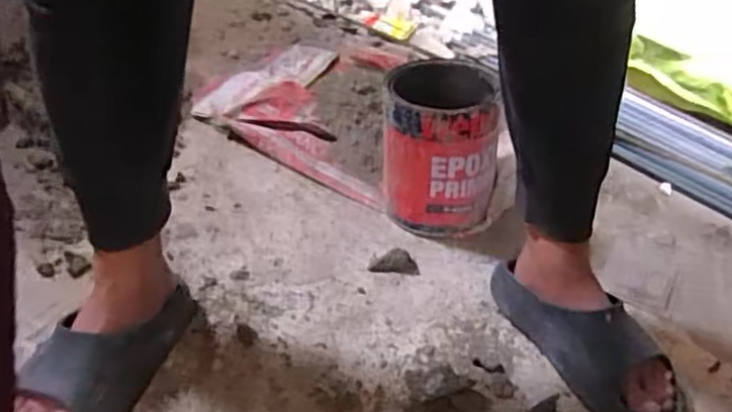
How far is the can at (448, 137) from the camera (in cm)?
96.3
